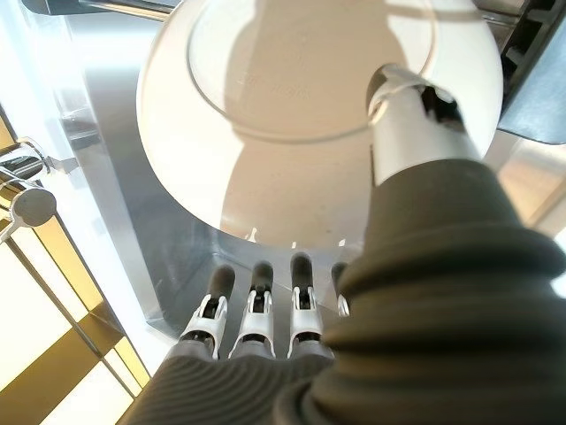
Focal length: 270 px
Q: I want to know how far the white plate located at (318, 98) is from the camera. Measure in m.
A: 0.122
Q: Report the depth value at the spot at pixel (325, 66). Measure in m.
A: 0.122
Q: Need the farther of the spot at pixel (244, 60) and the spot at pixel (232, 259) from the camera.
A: spot at pixel (232, 259)
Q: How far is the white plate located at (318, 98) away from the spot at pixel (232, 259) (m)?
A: 0.623
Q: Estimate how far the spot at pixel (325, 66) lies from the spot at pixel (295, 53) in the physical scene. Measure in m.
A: 0.015
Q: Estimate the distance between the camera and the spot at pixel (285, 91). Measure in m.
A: 0.124
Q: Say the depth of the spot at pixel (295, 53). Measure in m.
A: 0.124
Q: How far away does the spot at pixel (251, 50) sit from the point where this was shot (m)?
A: 0.127
